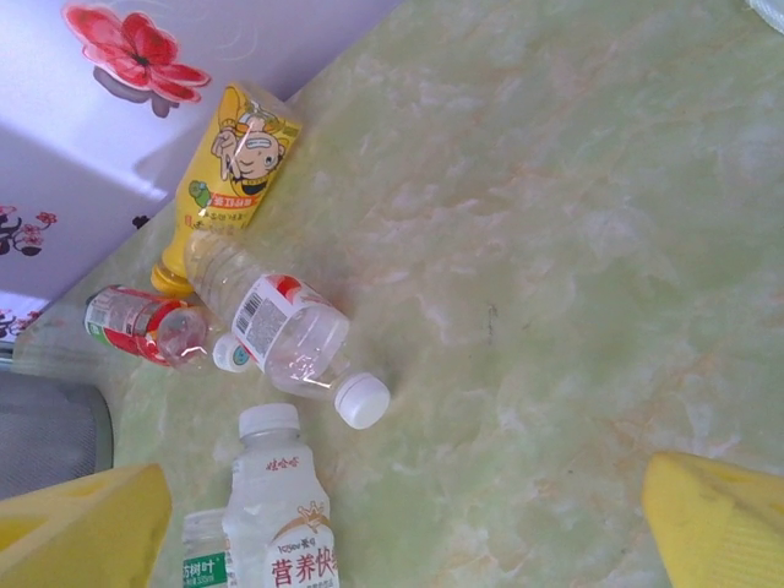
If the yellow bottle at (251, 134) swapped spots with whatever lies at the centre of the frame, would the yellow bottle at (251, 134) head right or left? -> Right
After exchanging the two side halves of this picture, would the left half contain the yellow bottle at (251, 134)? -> No
